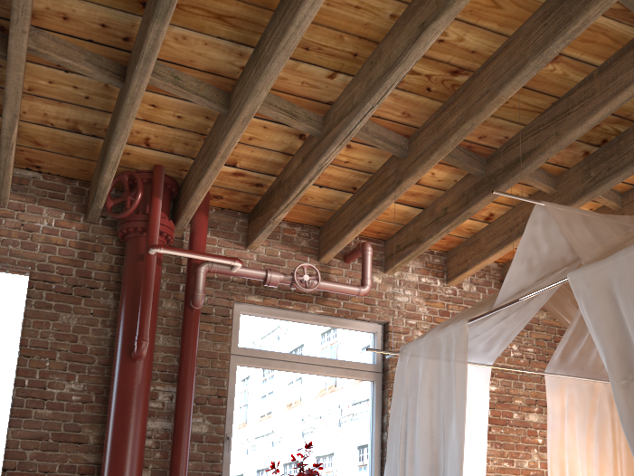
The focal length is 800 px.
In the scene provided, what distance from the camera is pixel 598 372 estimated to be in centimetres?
527

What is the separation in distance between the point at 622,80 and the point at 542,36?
0.60 meters

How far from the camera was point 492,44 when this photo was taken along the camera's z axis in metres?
4.31

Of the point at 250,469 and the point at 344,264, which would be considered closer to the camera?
the point at 250,469

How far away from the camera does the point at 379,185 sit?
5453 mm

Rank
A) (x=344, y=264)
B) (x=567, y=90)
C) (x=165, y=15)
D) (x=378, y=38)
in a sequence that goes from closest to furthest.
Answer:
(x=165, y=15) → (x=378, y=38) → (x=567, y=90) → (x=344, y=264)

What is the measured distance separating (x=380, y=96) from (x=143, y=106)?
150cm

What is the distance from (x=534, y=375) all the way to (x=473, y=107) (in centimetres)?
315

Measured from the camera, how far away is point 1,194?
5.37 metres

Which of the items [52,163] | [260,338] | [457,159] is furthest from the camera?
[260,338]

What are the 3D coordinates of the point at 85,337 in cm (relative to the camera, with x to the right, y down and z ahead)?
(-156, 67, 542)

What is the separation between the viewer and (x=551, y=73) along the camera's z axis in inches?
178

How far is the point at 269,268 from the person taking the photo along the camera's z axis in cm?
612

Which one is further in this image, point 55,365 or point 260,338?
point 260,338

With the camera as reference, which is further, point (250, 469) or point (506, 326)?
point (250, 469)

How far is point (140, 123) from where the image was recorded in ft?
16.7

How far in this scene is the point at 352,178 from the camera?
565cm

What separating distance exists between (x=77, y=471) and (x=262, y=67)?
9.36 feet

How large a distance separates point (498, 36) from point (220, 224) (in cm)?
265

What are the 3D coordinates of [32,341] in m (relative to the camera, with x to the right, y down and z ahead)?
(-1.87, 0.68, 5.28)

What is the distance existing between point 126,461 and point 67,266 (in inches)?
56.7

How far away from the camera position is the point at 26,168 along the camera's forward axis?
18.5 ft

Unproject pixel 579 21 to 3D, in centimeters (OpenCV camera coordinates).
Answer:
(119, -98, 372)
